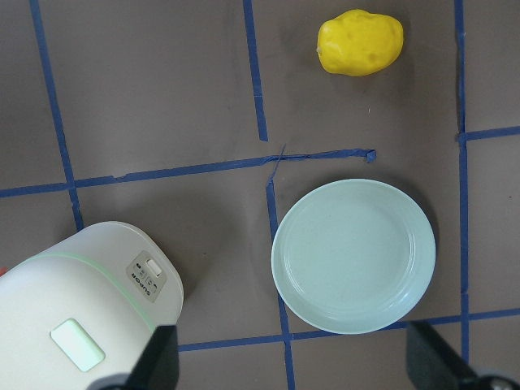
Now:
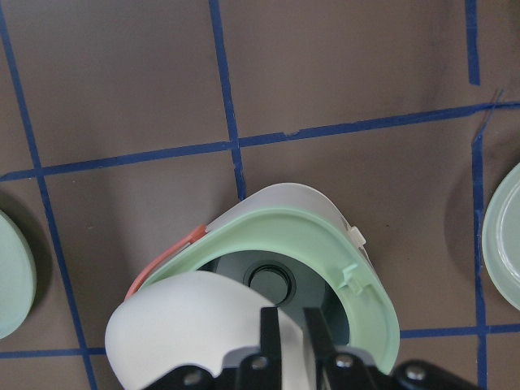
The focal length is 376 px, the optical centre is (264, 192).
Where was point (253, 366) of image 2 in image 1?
on the gripper
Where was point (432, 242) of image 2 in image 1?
[241, 267]
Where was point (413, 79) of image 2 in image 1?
[215, 135]
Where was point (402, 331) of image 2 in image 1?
[223, 340]
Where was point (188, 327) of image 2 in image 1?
out of view
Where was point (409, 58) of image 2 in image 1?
[212, 118]
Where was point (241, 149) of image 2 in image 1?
[77, 189]
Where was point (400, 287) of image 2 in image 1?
[219, 304]
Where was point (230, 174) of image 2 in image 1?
[68, 211]
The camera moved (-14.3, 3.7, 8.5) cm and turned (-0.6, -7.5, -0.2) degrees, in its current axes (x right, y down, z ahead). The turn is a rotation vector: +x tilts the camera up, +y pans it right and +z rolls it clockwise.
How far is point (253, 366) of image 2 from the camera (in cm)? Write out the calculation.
In image 1: it moves with the camera, so can't triangulate
Estimated depth ~ 11.1 cm
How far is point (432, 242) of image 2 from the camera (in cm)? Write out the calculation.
In image 1: (241, 267)
Lens distortion: small
Corrected for the turn = (241, 267) rotated by (0.6, 7.5, 0.2) degrees = (290, 263)
Parallax in x = 290 - 432 = -142 px
Pixels from centre = 290 - 264 = 26 px
Depth = (focal length * move right - pixels from centre * move ahead) / parallax = (376 * (-14.3) - 26 * 8.5) / (-142) = (-5376.8 - 221) / (-142) = -5597.8 / (-142) = 39.4 cm
